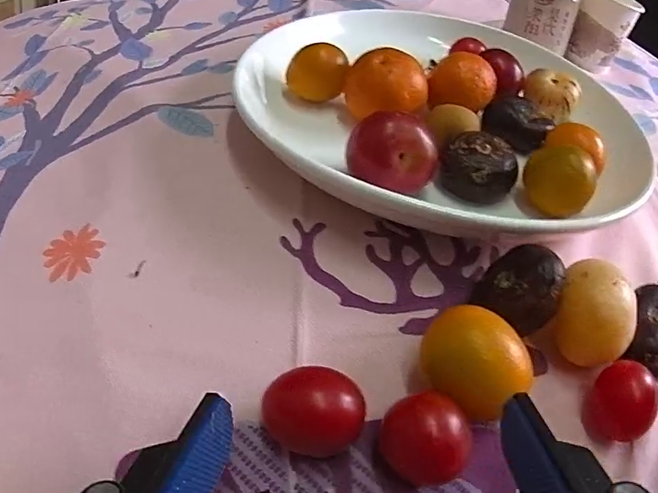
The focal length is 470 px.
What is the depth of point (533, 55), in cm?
32.3
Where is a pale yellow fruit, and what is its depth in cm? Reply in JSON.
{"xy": [594, 312], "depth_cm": 15.7}
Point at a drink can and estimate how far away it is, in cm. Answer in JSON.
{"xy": [545, 8], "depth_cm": 34.1}
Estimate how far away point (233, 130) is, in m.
0.251
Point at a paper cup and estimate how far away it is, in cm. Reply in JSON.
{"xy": [606, 25], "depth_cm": 35.0}
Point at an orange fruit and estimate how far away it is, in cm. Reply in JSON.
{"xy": [476, 361], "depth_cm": 14.2}
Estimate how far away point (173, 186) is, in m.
0.217
